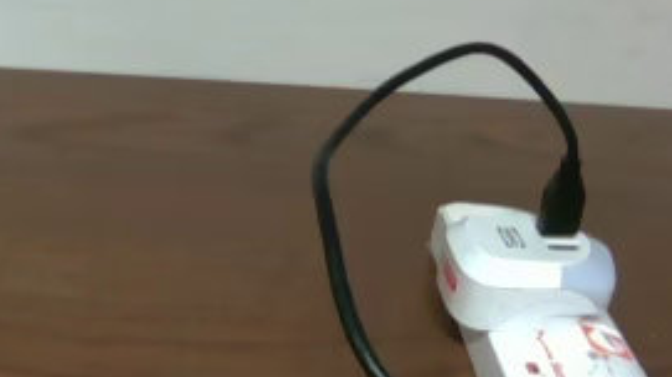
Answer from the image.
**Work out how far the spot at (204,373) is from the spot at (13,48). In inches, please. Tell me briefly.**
It's about 14.4 inches.

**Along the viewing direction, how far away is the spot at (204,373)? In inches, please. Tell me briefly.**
13.4 inches from the camera.

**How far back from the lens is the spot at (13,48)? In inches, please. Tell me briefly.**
I'd say 23.2 inches.

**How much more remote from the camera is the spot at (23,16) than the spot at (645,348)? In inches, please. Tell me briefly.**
by 7.0 inches

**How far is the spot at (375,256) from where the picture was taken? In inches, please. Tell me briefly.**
It's 16.9 inches away.

